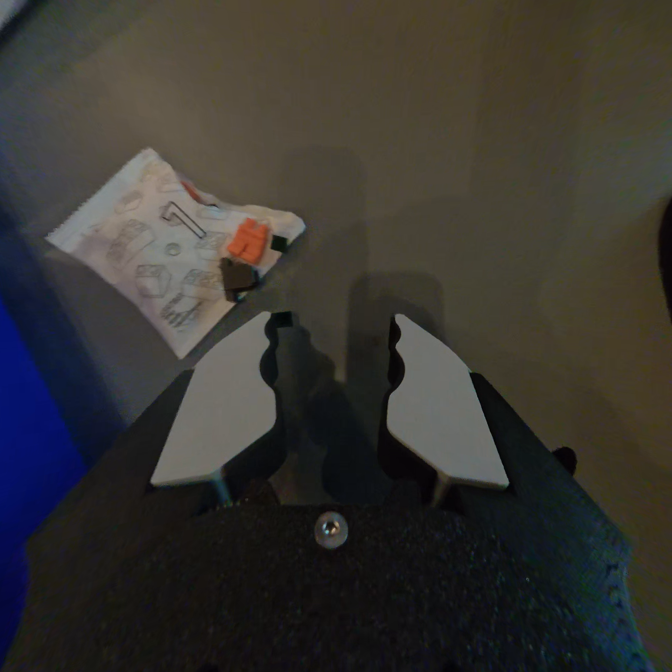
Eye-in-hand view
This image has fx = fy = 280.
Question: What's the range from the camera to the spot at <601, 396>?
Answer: 13 cm

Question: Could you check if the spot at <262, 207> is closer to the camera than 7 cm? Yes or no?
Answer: no

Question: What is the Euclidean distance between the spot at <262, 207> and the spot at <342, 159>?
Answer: 5 cm

